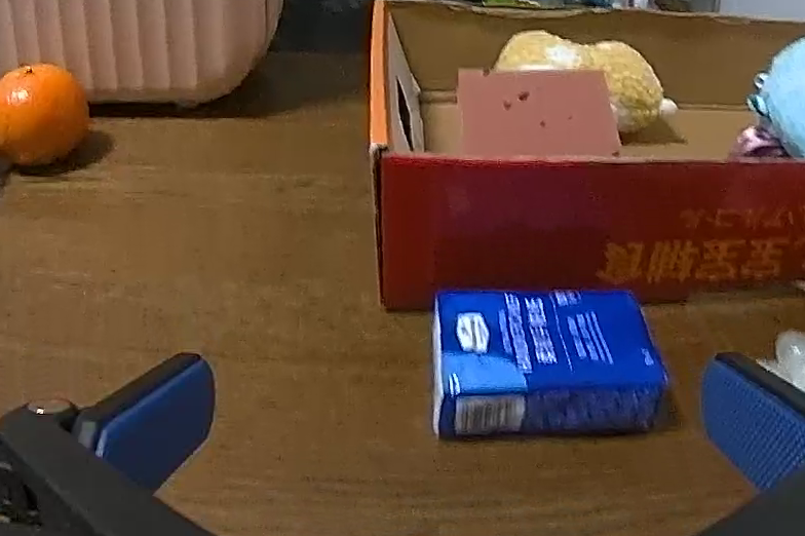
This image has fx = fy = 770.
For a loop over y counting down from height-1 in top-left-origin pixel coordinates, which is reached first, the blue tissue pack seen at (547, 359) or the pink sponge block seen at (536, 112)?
the blue tissue pack
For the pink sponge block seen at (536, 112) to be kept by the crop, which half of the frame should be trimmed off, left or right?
left
